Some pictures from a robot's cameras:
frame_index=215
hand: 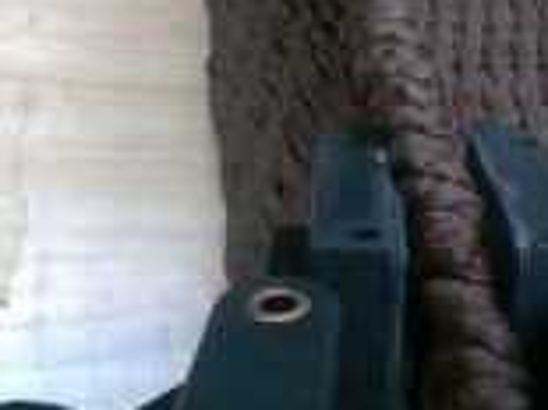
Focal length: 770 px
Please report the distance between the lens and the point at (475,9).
Roughly 0.275m.
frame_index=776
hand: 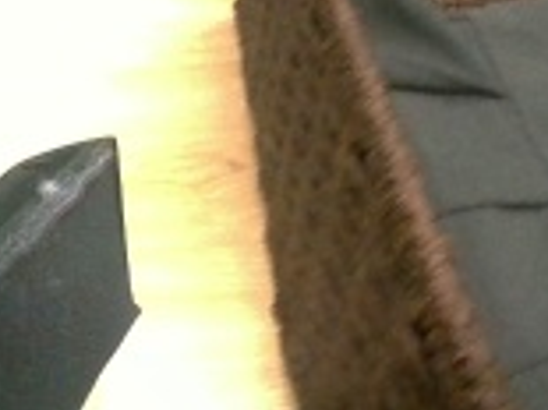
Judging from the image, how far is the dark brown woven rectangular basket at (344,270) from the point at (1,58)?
Roughly 0.240m.
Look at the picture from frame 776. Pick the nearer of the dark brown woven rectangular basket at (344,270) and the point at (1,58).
The dark brown woven rectangular basket at (344,270).
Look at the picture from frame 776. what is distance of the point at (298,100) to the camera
Roughly 0.249m.
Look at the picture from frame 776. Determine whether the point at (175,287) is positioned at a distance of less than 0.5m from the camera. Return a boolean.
True
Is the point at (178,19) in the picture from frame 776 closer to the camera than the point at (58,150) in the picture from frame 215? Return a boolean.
False
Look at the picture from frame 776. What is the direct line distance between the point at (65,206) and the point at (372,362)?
Roughly 0.117m.
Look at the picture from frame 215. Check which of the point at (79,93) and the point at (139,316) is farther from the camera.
The point at (79,93).
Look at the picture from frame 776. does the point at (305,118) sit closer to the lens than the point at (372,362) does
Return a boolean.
False
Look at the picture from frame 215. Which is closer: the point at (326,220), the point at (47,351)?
The point at (326,220).
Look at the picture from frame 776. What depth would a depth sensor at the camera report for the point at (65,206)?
Roughly 0.084m.
